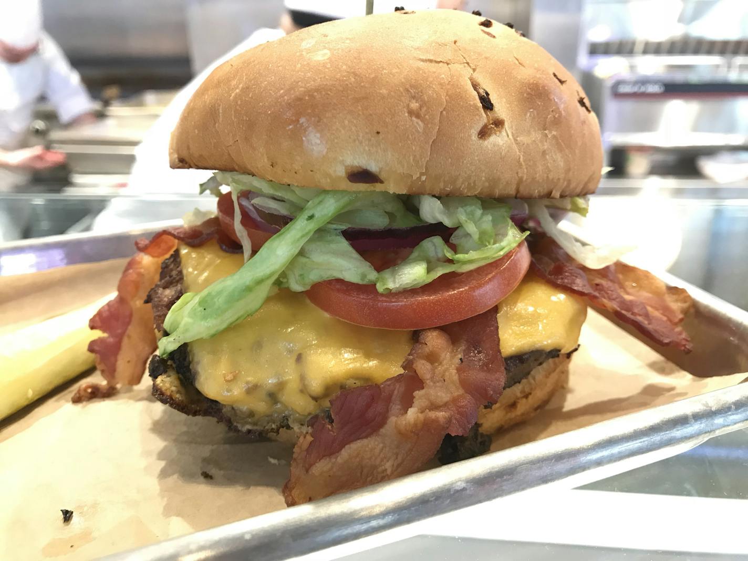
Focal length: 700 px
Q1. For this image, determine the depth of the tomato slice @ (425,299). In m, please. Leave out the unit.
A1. 0.176

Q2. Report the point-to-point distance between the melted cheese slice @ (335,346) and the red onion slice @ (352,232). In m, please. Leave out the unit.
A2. 0.032

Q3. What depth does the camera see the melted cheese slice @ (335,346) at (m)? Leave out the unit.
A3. 0.177

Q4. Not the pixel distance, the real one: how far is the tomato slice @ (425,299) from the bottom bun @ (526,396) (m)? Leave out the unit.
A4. 0.045

